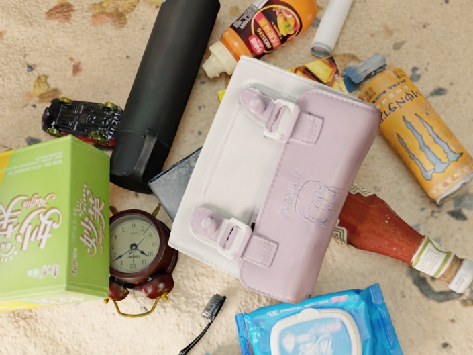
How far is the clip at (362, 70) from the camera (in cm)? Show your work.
Edge pixels: (343, 82), (386, 61)
True span ≈ 5.5 cm
Apparent span = √((386 − 343)² + (82 − 61)²) = 48 px
Focal length ≈ 620 px
Depth = focal length × true span ÷ apparent span = 620 × 5.5 ÷ 48 = 71.0 cm
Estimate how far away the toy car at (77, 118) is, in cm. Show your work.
Edge pixels: (43, 111), (117, 126)
True span ≈ 8.9 cm
Apparent span = √((117 − 43)² + (126 − 111)²) = 76 px
Depth = focal length × true span ÷ apparent span = 620 × 8.9 ÷ 76 = 72.6 cm
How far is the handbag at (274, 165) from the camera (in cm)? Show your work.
Edge pixels: (329, 86), (247, 289)
True span ≈ 20.9 cm
Apparent span = √((329 − 247)² + (289 − 86)²) = 219 px
Depth = focal length × true span ÷ apparent span = 620 × 20.9 ÷ 219 = 59.2 cm
